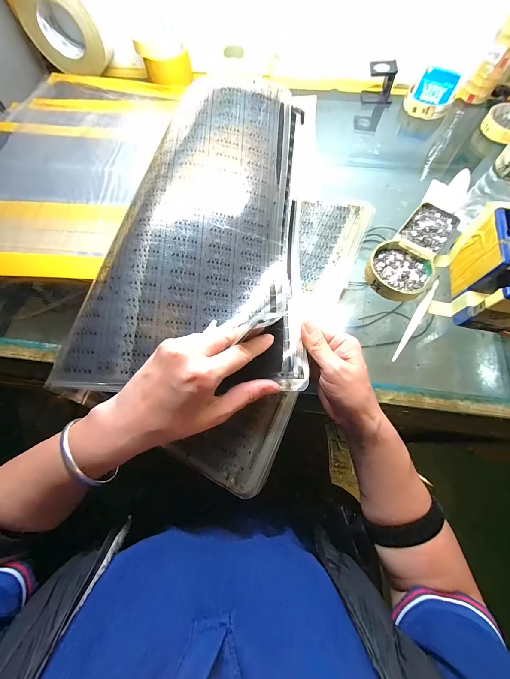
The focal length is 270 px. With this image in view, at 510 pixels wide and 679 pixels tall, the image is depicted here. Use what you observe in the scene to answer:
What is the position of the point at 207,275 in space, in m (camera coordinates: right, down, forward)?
(-0.053, -0.071, 0.294)

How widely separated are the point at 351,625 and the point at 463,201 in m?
0.510

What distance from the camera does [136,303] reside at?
10.52 inches

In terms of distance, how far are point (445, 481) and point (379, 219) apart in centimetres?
103.6

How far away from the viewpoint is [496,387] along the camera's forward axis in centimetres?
47.9

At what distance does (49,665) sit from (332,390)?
0.823 ft

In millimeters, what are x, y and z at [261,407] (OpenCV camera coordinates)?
(7, 67, 266)

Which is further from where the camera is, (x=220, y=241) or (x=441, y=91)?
(x=441, y=91)

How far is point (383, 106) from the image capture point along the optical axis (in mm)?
531

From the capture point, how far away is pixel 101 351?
256 mm

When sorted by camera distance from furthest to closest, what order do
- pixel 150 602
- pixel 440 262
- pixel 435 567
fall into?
pixel 440 262 → pixel 435 567 → pixel 150 602

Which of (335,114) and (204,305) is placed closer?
(204,305)

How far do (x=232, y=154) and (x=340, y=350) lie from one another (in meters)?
0.256

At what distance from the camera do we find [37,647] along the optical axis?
0.508 feet

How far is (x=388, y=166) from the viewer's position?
0.705m

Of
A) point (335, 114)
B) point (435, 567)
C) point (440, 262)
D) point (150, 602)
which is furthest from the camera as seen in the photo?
point (335, 114)

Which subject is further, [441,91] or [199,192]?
[441,91]

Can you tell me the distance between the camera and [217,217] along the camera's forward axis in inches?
11.87

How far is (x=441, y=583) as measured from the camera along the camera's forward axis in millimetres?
248

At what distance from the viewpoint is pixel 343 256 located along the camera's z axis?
33.2 cm

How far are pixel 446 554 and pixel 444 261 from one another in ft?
1.145

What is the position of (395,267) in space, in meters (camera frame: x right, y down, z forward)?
(0.190, -0.097, 0.362)

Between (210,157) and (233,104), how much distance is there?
8.0 centimetres
